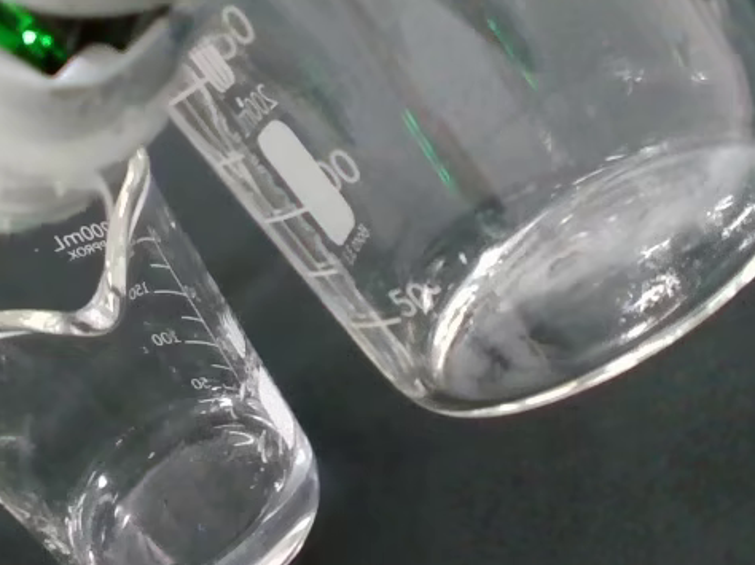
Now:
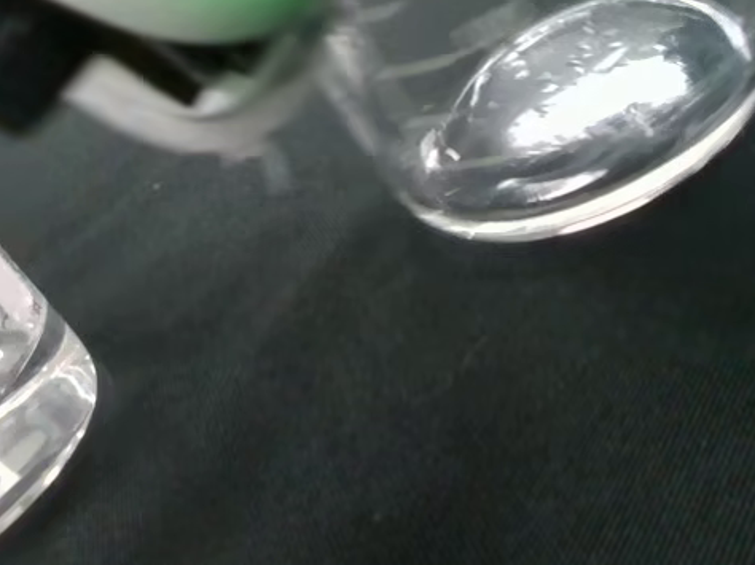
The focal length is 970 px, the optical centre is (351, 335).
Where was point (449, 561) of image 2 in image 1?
out of view
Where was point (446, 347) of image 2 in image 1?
[605, 541]
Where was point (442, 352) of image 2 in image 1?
[602, 545]
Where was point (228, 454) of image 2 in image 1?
out of view
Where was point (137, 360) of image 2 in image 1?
[347, 459]
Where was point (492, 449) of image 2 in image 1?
out of view
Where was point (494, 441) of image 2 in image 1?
out of view
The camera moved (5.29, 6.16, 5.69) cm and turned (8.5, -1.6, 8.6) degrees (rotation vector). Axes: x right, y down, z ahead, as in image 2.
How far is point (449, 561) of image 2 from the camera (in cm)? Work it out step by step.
Match in image 1: out of view, so can't triangulate
Depth ≈ 10.6 cm
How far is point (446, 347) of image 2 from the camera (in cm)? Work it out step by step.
Match in image 1: (605, 541)
Lens distortion: small
Corrected for the turn = (605, 541) rotated by (-8.5, 1.6, -8.6) degrees = (686, 654)
Shift in y = 654 - 347 = 307 px
Pixels from centre = 654 - 335 = 319 px
Depth = (focal length × move down - pixels from centre × move ahead) / shift = (970 × 6.16 - 319 × 5.69) / 307 = (5975.2 - 1815.11) / 307 = 4160.09 / 307 = 13.6 cm
